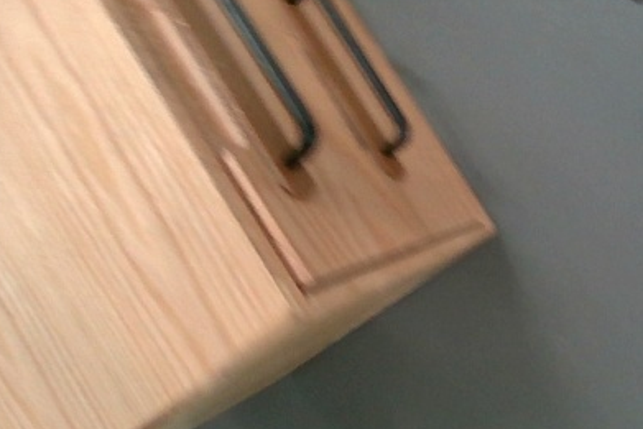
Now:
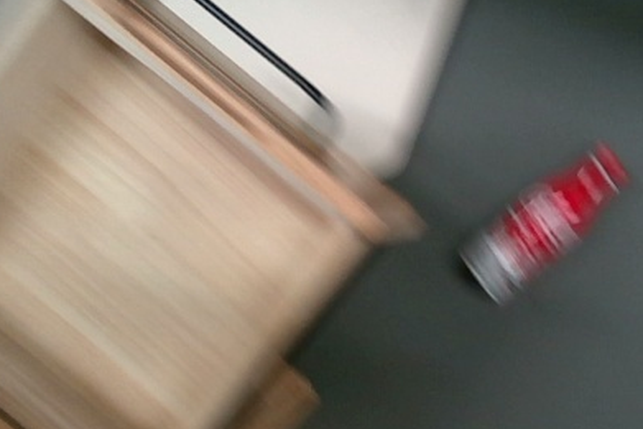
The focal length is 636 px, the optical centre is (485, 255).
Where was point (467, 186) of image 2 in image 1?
out of view
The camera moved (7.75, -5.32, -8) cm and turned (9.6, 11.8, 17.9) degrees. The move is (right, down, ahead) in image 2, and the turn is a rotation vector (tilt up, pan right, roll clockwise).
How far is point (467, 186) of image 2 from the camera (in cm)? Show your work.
Match in image 1: out of view, so can't triangulate
Depth by eye ≈ 68.4 cm
